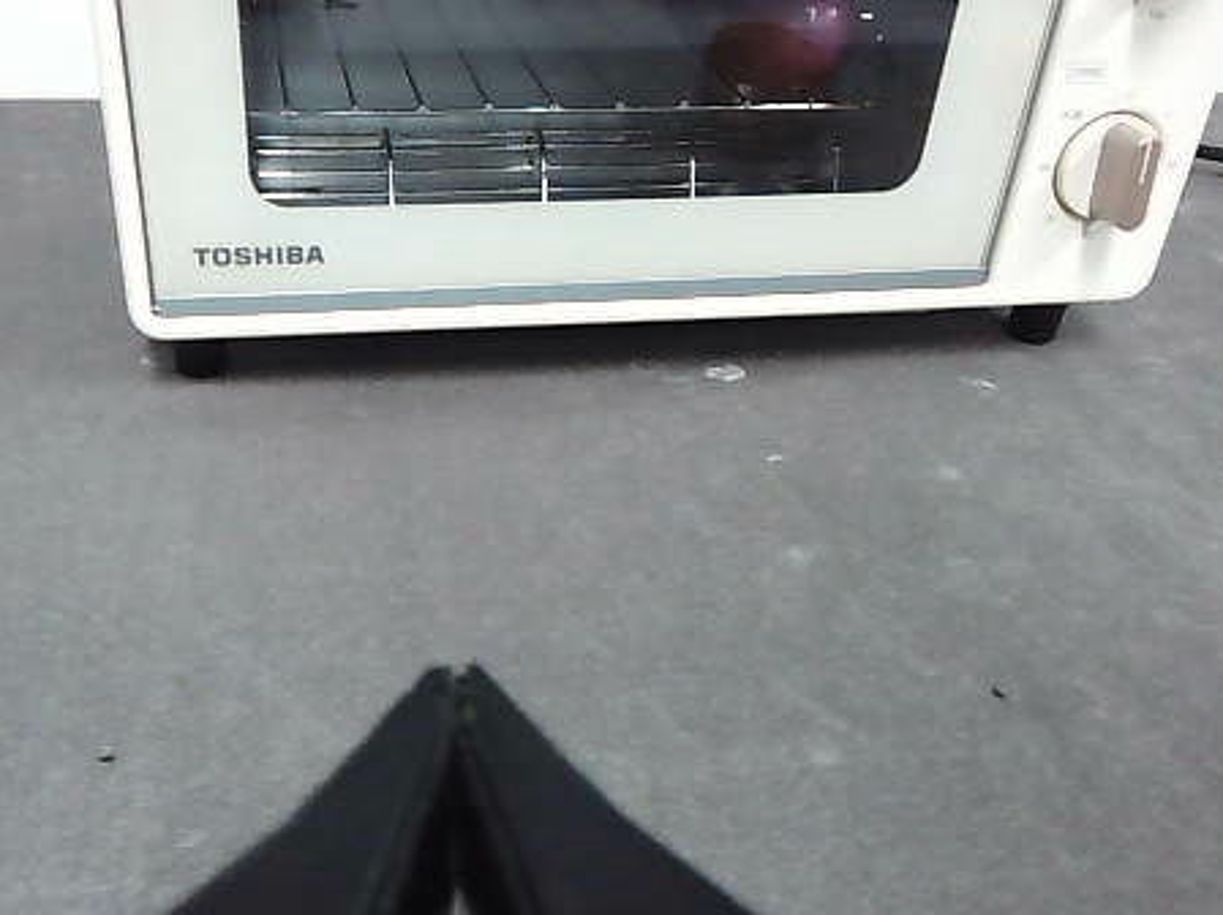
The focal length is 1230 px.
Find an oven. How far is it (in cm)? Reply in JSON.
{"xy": [622, 254], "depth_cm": 41.8}
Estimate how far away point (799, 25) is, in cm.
38.3
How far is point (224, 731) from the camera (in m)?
0.30
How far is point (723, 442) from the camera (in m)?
0.41
